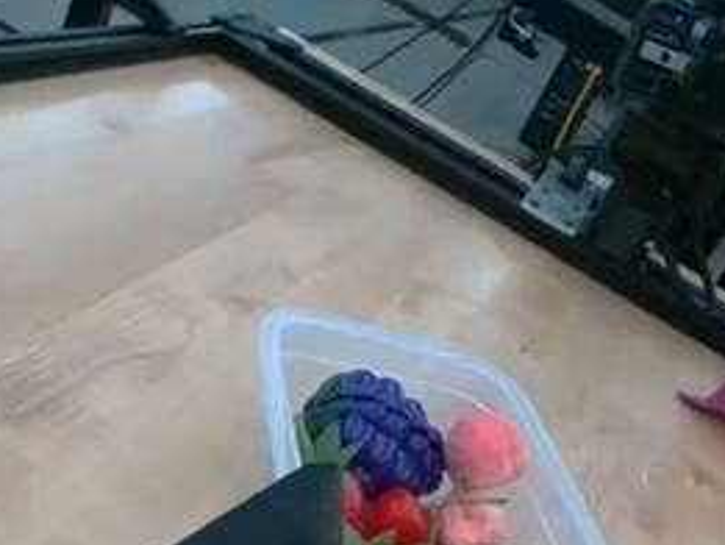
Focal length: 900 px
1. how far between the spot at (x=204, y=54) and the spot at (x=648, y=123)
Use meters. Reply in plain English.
Straight-line distance, the spot at (x=204, y=54) to the spot at (x=648, y=123): 0.353m.
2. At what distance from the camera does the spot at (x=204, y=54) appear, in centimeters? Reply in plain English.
The camera is separated from the spot at (x=204, y=54) by 75.0cm.
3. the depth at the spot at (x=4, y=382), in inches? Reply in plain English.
The spot at (x=4, y=382) lies at roughly 13.5in from the camera.
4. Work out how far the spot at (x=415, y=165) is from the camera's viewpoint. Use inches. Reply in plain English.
The depth of the spot at (x=415, y=165) is 28.9in.
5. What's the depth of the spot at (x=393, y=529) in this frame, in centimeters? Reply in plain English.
The depth of the spot at (x=393, y=529) is 32.5cm.
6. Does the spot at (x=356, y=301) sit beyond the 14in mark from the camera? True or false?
true
